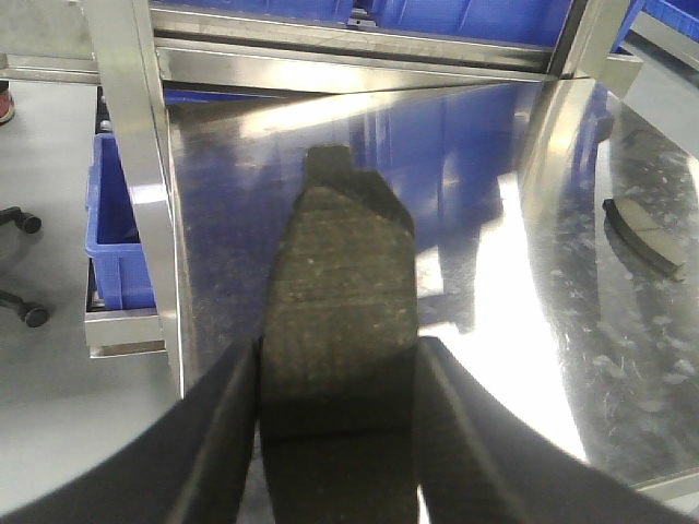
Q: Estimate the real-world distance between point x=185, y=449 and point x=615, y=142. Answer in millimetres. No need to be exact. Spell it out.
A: seven hundred fifteen millimetres
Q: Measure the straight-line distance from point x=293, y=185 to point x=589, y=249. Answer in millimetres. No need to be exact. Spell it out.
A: two hundred ninety-two millimetres
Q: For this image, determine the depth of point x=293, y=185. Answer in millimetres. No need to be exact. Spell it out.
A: five hundred forty-five millimetres
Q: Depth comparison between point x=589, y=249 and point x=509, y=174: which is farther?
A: point x=509, y=174
